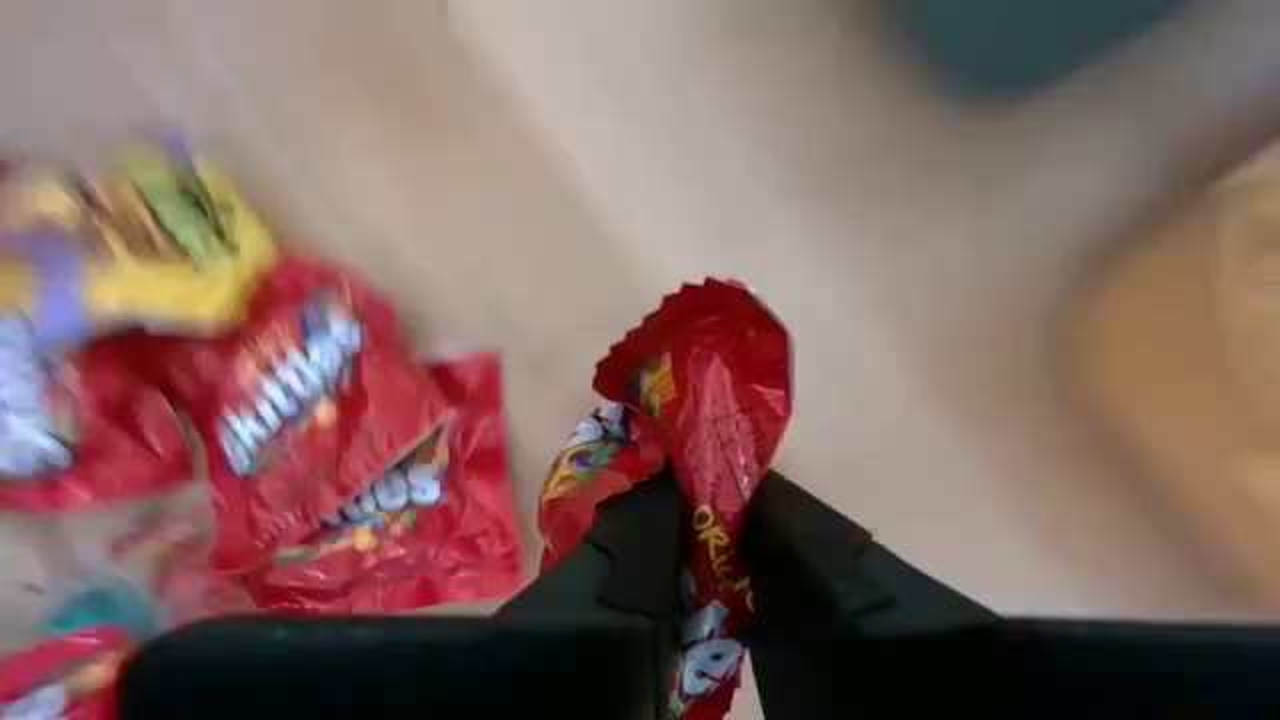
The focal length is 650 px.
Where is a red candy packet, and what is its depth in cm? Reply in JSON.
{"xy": [305, 391], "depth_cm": 16.4}
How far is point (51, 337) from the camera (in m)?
0.16
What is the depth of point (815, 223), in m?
0.19
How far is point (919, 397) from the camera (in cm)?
18.3
